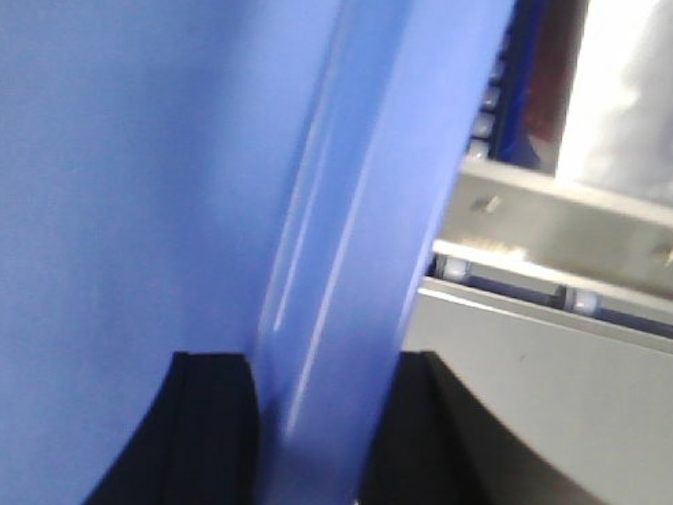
quick q: the spot at pixel (193, 185) under 30 cm from the cam?
Yes.

Which one's further back, the metal rail @ (587, 240) or the spot at pixel (6, 178)?
The metal rail @ (587, 240).

distance from the metal rail @ (587, 240) to the spot at pixel (192, 334)? Use cm.
13.8 cm.

In terms of distance from the camera, does the spot at pixel (450, 125) exceed the spot at pixel (122, 144)?
No.

Along the viewing direction, how far away is the spot at pixel (192, 334)? Use cm.
16.4 cm.

